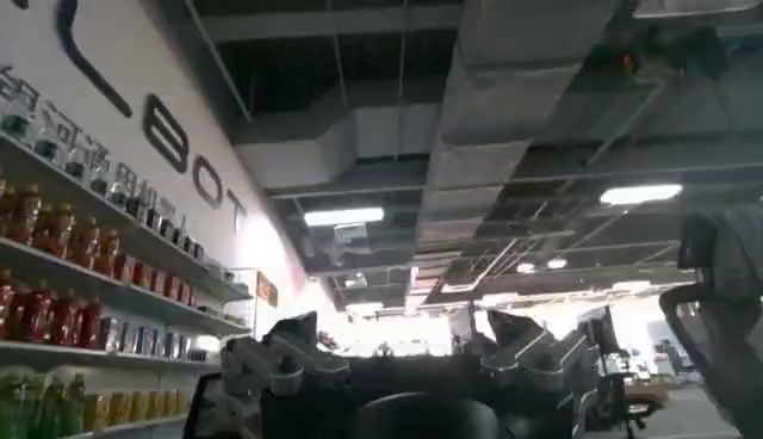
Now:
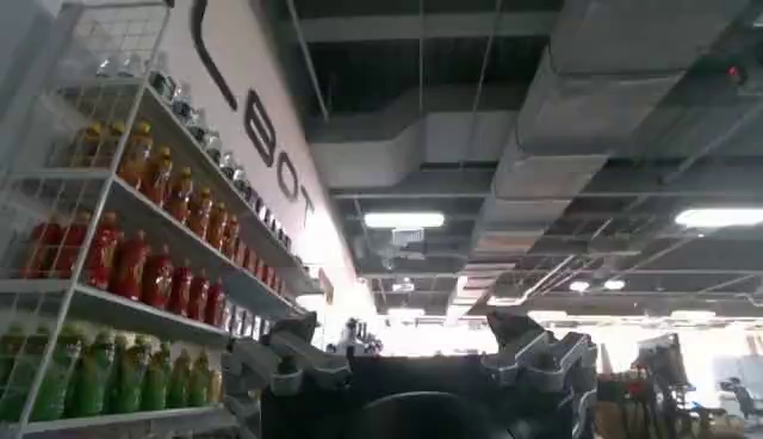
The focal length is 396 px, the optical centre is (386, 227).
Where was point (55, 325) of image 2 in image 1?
out of view
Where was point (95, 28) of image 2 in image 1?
out of view
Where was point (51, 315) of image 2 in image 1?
out of view
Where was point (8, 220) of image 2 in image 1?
out of view
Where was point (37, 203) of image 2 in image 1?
out of view
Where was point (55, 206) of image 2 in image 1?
out of view
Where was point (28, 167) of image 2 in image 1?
out of view
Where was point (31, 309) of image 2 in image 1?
out of view
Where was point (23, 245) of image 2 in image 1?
out of view
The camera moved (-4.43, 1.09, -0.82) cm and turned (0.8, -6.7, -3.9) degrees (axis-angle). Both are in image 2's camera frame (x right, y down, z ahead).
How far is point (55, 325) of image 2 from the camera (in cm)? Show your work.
Match in image 1: out of view, so can't triangulate
Depth ≈ 62.6 cm
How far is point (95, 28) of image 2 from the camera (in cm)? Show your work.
Match in image 1: out of view, so can't triangulate
Depth ≈ 92.4 cm
